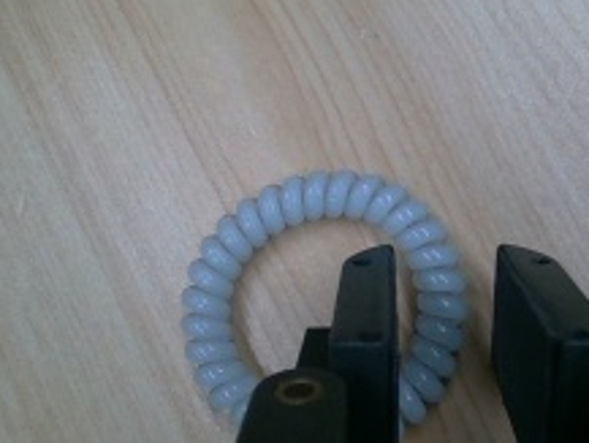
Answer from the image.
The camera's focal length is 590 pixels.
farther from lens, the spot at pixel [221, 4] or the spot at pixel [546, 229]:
The spot at pixel [221, 4].
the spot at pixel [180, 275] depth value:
12 cm.
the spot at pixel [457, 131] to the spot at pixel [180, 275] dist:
6 cm.
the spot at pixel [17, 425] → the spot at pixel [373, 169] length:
9 cm.
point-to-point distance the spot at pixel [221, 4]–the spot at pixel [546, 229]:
8 cm.
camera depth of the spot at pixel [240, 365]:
11 cm.
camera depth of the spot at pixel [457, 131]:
11 cm.
